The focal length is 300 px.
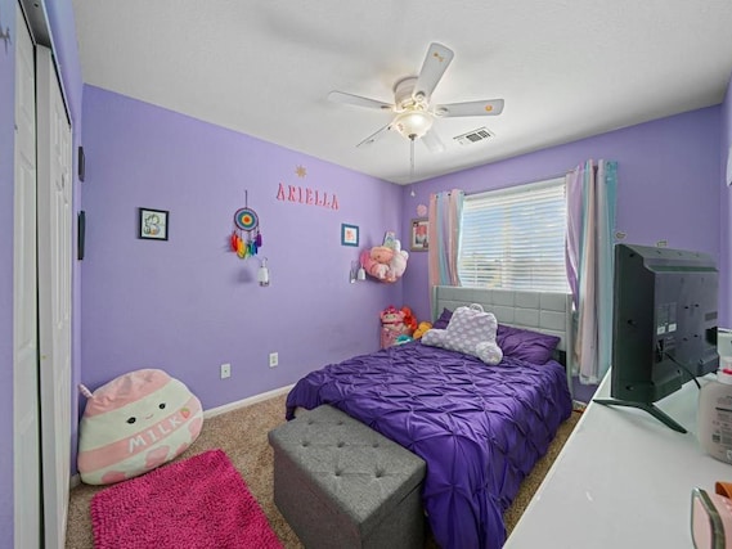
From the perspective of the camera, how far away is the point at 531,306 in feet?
8.81

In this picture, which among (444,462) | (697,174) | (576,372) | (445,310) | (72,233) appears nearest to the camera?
(444,462)

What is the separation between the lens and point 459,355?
246 centimetres

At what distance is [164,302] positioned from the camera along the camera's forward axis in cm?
233

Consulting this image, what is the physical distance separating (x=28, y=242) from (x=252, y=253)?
1.84 meters

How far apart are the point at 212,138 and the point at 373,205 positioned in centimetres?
180

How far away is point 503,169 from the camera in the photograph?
9.88 ft

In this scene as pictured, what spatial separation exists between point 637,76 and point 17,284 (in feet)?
9.24

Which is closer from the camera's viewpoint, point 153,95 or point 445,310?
point 153,95

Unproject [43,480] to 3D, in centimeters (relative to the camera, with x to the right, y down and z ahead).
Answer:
(-106, 68, 107)

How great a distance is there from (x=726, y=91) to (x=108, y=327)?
4.19m

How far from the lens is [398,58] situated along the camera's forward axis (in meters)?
1.63

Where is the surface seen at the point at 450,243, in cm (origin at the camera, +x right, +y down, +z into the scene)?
(97, -35, 336)

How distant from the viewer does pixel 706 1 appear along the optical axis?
120 cm

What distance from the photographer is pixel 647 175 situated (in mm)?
2184

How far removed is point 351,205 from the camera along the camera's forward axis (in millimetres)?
3468

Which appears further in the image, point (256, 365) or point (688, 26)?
point (256, 365)

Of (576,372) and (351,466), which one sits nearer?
(351,466)

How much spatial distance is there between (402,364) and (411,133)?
1.61m

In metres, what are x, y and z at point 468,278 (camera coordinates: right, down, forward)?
(1.16, 0.04, 3.33)

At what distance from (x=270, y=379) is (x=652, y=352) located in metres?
2.78

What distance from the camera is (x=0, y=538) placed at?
1.87ft

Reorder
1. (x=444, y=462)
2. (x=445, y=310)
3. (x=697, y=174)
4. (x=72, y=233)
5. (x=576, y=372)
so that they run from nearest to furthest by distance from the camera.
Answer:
(x=444, y=462)
(x=72, y=233)
(x=697, y=174)
(x=576, y=372)
(x=445, y=310)
